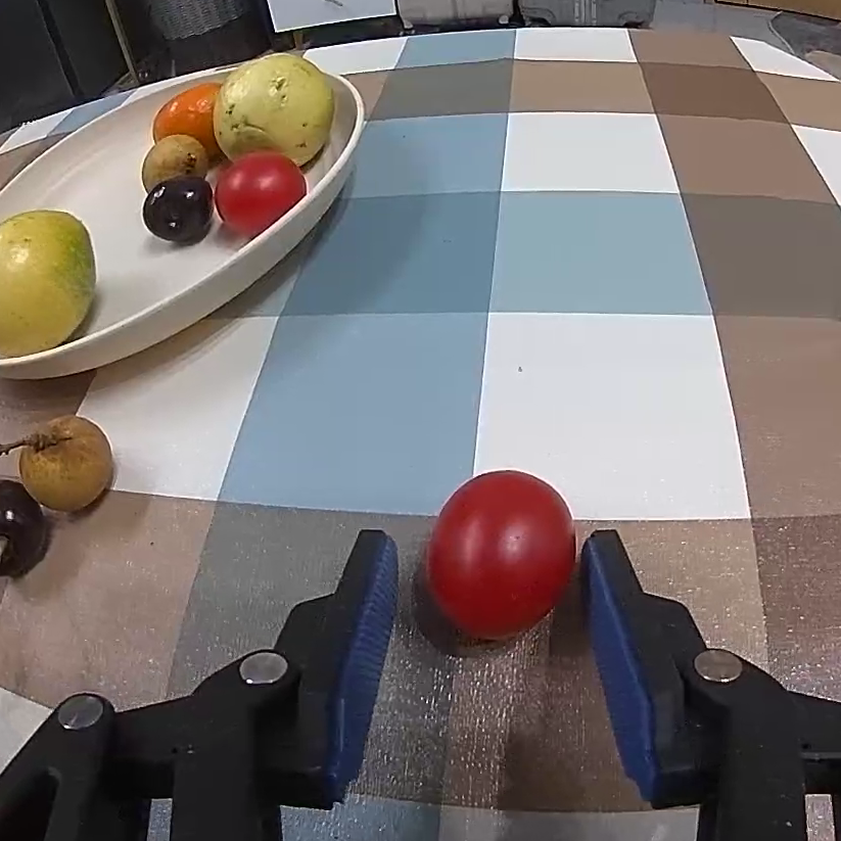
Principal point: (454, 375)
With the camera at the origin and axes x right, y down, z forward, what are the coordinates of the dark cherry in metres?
[-0.141, 0.038, 0.141]
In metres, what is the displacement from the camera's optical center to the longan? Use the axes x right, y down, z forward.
[-0.120, 0.019, 0.150]
